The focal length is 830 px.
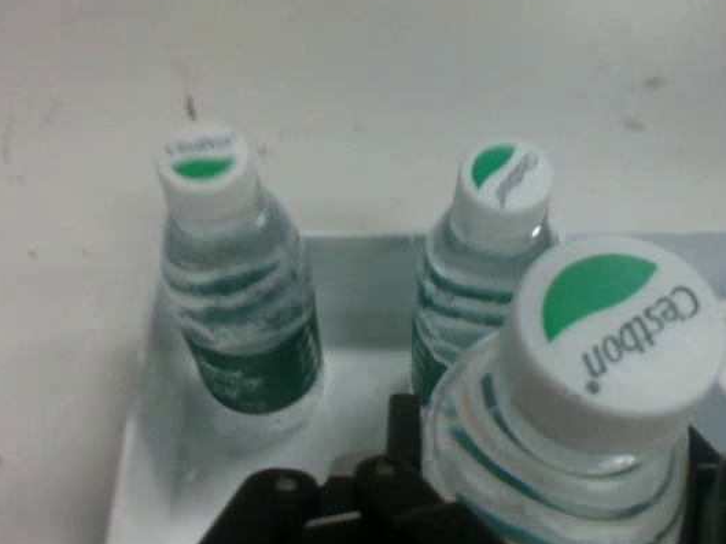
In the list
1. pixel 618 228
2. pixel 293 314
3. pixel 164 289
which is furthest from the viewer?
pixel 618 228

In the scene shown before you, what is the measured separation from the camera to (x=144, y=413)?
363 mm

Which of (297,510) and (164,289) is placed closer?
(297,510)

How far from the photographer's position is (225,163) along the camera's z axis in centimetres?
28.0

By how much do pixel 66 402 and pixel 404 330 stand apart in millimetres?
180

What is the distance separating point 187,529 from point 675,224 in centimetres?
31.9

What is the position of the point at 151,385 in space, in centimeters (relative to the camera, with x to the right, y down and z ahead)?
(-9.4, 5.1, 37.3)

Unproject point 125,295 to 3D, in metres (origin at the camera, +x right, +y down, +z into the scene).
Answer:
(-0.133, 0.013, 0.471)

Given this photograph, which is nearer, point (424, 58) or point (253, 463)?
point (253, 463)

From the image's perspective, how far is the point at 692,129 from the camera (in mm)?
523

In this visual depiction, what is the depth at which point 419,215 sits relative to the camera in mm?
495

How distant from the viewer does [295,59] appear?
565mm

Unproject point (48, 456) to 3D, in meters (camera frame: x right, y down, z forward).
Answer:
(-0.157, 0.093, 0.424)

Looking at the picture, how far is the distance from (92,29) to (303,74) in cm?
15.3

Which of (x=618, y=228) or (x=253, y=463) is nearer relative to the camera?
(x=253, y=463)

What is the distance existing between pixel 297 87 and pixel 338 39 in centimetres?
5.2

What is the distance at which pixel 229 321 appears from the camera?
326 mm

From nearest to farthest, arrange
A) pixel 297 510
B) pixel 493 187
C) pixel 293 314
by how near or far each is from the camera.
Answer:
pixel 297 510 < pixel 493 187 < pixel 293 314

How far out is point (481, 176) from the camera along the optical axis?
273mm

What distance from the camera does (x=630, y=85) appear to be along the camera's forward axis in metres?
0.54

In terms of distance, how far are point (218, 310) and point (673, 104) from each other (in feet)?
1.16

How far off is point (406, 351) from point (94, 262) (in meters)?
0.19

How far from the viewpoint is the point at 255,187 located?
0.29 m
